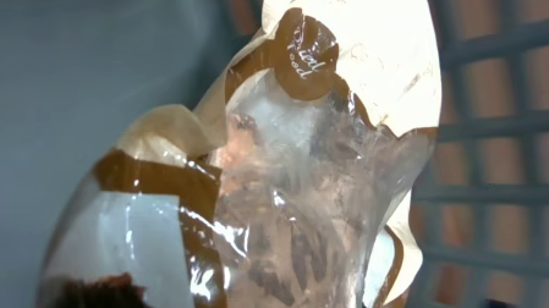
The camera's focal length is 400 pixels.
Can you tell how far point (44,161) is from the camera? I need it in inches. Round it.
Depth: 7 in.

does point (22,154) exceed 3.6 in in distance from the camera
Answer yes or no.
Yes

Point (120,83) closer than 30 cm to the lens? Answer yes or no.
Yes

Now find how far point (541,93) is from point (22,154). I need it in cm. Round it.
Just about 22 cm.

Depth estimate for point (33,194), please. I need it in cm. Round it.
17 cm, roughly.

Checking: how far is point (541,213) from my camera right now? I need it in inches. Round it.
The depth is 7 in.

